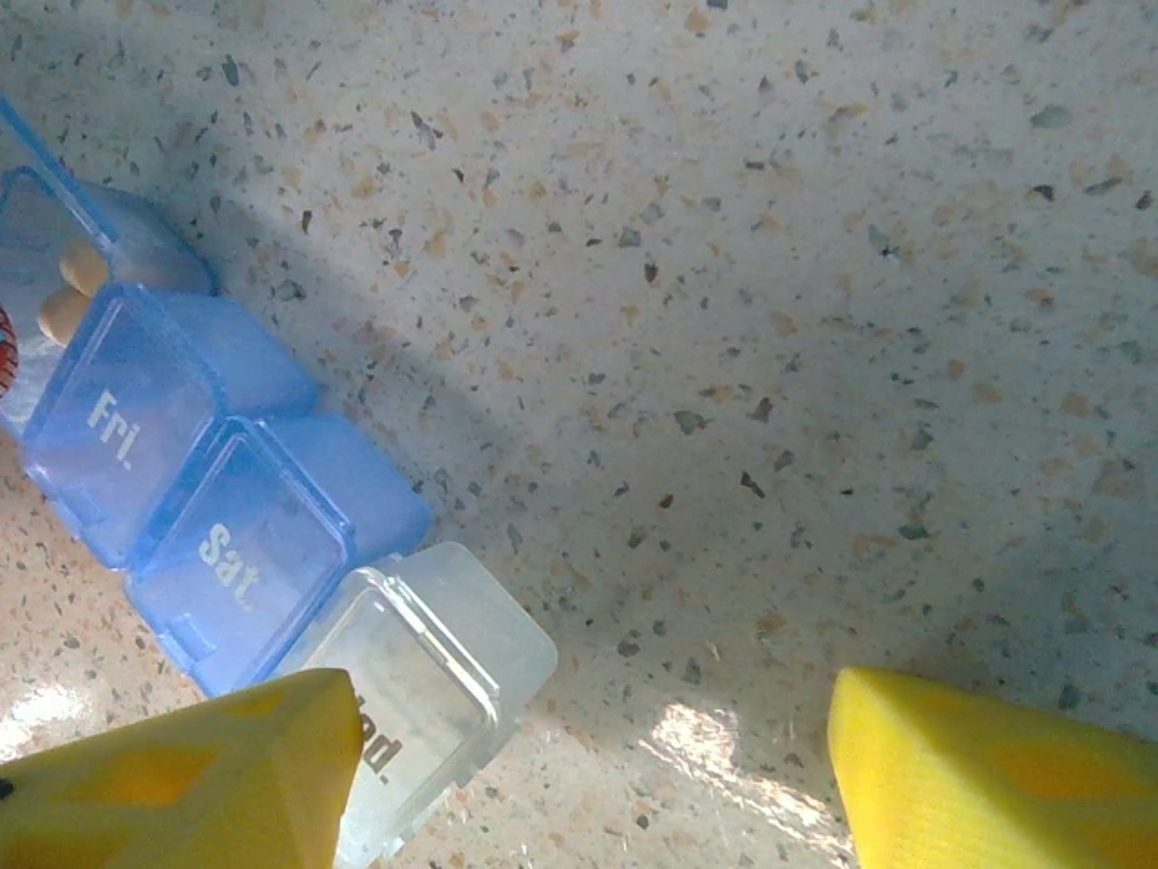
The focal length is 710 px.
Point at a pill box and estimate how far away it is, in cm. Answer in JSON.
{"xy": [158, 366], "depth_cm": 10.3}
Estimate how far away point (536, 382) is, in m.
0.10
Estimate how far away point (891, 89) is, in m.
0.09
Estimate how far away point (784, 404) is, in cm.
9.3
